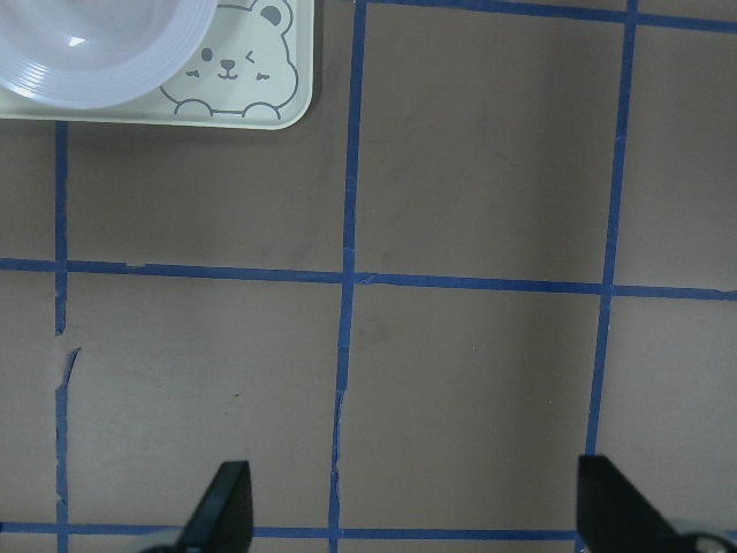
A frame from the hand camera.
Depth aside, aligning with the tray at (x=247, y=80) needs a move of 12 centimeters to the left and 19 centimeters up.
